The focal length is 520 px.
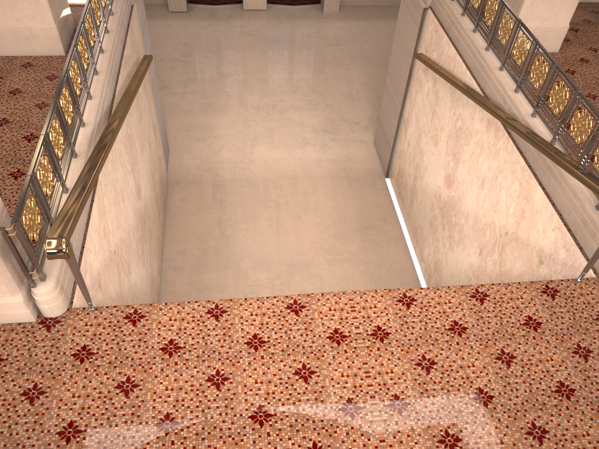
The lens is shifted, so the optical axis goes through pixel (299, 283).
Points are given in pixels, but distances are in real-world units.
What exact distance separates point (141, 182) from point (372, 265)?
3.62m

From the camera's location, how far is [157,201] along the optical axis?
307 inches

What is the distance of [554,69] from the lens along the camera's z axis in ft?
15.2

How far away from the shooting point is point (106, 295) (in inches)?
180

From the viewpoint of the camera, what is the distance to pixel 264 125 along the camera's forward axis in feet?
33.7

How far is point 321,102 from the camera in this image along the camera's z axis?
1091 centimetres

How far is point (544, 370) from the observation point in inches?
138

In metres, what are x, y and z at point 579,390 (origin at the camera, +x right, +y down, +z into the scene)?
(1.86, 0.71, 3.42)

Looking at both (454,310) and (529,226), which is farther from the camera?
(529,226)

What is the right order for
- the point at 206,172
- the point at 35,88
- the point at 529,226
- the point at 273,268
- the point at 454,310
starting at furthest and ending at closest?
the point at 206,172 > the point at 273,268 > the point at 35,88 > the point at 529,226 > the point at 454,310

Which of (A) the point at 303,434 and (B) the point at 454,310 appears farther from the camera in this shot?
(B) the point at 454,310

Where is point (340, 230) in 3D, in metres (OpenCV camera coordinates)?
(0.67, -0.87, 8.50)

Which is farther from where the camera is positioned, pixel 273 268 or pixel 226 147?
pixel 226 147

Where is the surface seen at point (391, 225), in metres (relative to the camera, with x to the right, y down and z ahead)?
(1.54, -0.97, 8.63)

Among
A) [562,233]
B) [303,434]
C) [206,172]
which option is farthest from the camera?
[206,172]

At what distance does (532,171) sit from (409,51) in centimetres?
382

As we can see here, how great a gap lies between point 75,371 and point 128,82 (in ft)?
13.4

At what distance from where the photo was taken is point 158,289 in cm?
743

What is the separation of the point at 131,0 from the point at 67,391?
220 inches

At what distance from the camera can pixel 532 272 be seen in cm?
496

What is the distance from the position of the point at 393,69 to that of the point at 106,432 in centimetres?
759

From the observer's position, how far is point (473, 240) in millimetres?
6168

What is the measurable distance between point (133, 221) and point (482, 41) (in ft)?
14.9
